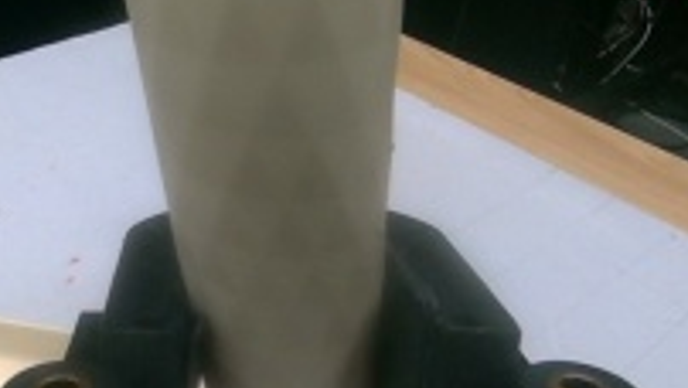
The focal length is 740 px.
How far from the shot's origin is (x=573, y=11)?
1519 mm

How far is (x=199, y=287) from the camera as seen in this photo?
82 mm

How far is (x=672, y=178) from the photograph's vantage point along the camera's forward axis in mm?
438

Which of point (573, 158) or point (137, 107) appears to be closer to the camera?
point (137, 107)

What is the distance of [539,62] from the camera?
5.157 feet

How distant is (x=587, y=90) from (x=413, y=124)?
1.499 metres

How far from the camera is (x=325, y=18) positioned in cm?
6.3

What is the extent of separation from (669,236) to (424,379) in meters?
0.311

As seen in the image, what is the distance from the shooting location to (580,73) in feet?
5.895

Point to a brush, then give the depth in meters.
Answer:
[280, 185], 0.071 meters

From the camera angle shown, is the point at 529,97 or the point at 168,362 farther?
the point at 529,97

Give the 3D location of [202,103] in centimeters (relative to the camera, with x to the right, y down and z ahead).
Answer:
(-1.3, -0.8, 6.7)

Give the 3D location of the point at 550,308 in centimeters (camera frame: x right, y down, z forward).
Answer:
(8.0, 4.6, 31.0)

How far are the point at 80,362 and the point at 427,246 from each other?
4.5 cm

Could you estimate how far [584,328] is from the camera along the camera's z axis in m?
0.302

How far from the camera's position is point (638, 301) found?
12.58 inches

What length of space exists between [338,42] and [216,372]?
0.145 feet
